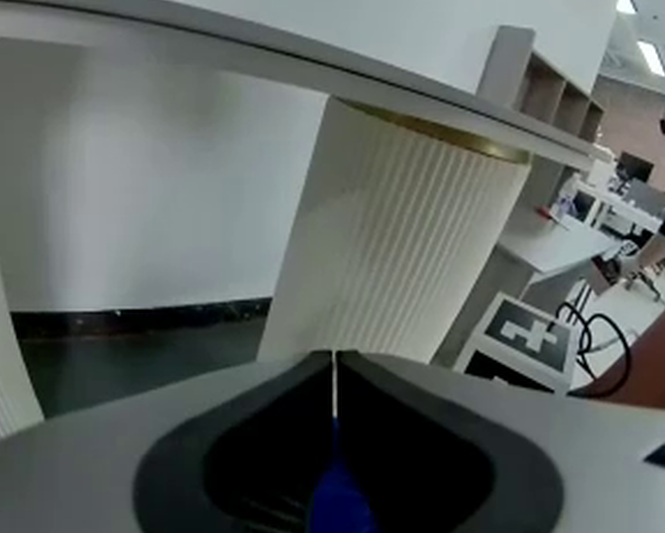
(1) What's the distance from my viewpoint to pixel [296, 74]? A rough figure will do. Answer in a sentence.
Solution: I'd estimate 165 mm.
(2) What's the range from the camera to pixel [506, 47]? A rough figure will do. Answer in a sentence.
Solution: Its depth is about 836 mm.
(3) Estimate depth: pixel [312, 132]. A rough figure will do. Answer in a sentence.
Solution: Pixel [312, 132] sits about 781 mm away.
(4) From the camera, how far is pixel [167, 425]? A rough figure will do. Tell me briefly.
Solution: Roughly 74 mm.
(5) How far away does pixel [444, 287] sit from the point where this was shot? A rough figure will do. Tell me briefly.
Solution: About 447 mm.
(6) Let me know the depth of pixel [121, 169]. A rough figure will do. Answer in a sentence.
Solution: The camera is 614 mm from pixel [121, 169].
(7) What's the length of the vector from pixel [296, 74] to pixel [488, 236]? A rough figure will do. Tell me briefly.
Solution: About 342 mm.
